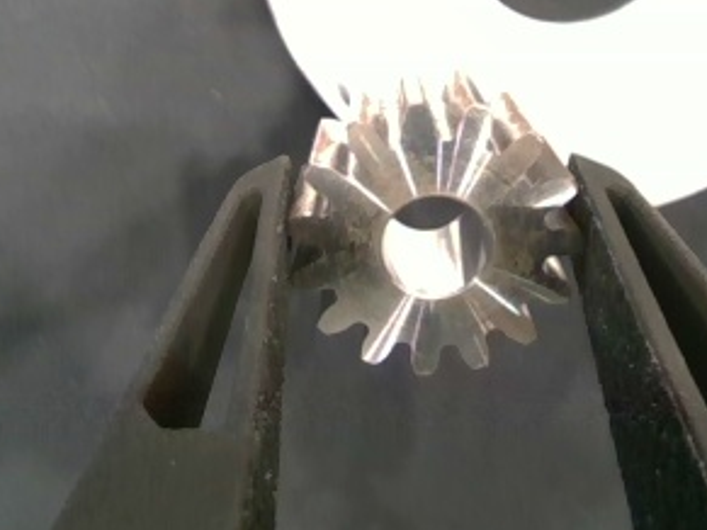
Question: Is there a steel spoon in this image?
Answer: nope

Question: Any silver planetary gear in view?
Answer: yep

